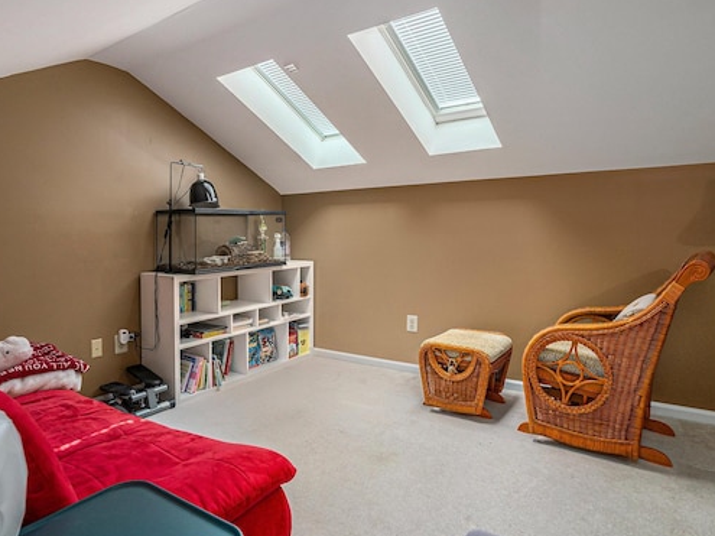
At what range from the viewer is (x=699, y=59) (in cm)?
223

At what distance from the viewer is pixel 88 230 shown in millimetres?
2935

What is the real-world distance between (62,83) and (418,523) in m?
3.07

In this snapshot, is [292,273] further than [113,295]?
Yes

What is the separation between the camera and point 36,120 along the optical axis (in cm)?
263

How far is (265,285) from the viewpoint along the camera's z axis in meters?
3.91

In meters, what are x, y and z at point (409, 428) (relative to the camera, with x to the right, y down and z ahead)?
(0.30, 0.94, 2.78)

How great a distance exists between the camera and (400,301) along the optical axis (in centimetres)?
392

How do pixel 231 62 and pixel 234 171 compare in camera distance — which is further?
pixel 234 171

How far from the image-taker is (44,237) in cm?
270

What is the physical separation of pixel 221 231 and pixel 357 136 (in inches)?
48.6

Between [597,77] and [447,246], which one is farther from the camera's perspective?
[447,246]

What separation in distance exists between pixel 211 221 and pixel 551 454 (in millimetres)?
2622

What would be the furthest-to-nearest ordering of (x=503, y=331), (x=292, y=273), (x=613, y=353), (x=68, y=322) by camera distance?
(x=292, y=273)
(x=503, y=331)
(x=68, y=322)
(x=613, y=353)

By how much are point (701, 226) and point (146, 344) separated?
363cm

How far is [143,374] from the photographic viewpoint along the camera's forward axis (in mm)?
3094

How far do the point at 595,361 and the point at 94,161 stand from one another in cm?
320

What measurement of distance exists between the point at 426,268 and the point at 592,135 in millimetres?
1498

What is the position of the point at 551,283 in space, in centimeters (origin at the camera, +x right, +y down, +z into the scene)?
(134, 11, 331)

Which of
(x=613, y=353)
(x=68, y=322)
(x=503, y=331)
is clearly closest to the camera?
(x=613, y=353)

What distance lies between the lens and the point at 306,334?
4296 millimetres

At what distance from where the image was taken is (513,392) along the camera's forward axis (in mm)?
3439

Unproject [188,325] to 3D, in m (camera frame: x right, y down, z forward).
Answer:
(-1.28, 0.44, 3.49)
